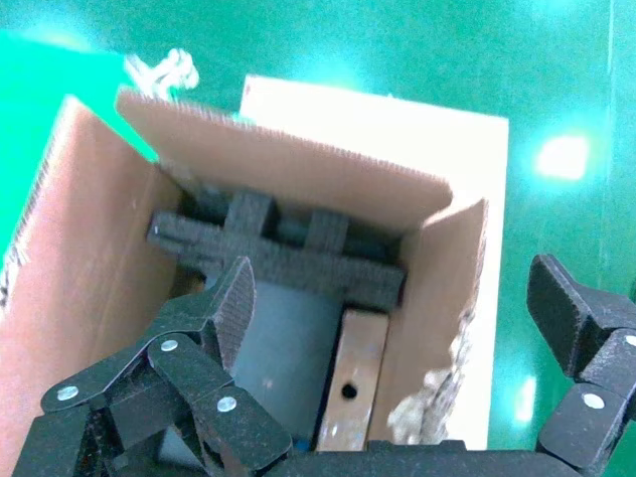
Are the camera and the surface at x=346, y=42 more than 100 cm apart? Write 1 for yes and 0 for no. 0
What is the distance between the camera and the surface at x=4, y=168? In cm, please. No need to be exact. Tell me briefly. Roughly 46 cm.
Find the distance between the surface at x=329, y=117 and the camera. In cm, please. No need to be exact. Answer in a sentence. I'd say 45 cm.
